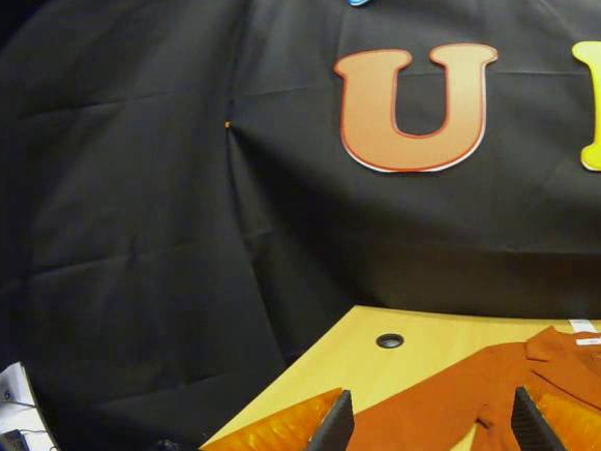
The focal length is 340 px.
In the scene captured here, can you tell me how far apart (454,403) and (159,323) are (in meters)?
0.643

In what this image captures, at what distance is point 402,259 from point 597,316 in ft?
1.446

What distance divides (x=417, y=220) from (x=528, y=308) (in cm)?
30.9

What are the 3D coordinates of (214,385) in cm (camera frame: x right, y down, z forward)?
(-25.3, 42.2, 72.9)

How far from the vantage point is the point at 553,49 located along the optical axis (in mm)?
397

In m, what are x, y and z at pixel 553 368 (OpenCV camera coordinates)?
(0.363, 0.249, 0.343)

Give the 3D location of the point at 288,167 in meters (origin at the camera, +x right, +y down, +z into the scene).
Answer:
(-0.033, -0.142, 0.719)

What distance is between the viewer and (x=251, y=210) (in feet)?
2.585

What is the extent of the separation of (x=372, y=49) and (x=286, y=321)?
0.742 metres

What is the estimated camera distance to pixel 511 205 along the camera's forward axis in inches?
18.79

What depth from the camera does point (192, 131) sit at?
0.731 m

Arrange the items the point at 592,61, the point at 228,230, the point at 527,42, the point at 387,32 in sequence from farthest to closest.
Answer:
1. the point at 228,230
2. the point at 387,32
3. the point at 527,42
4. the point at 592,61

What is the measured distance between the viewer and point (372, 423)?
349 millimetres

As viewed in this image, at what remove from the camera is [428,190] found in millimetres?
562

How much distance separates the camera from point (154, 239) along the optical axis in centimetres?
70.8

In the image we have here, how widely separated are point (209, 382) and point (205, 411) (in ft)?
0.319

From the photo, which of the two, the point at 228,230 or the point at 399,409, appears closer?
the point at 399,409

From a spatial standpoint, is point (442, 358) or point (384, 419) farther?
point (442, 358)

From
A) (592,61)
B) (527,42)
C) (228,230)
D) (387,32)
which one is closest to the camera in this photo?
(592,61)

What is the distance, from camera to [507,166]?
1.554 feet

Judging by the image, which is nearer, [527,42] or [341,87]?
[527,42]

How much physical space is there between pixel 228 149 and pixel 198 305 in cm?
40.6

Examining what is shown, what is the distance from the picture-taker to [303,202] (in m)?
0.724
